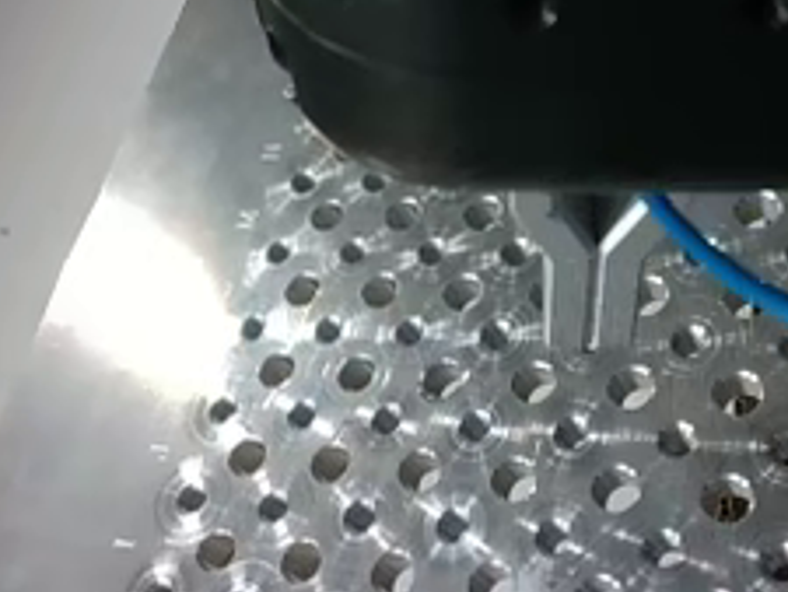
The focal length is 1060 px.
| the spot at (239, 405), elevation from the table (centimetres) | 0.0 |
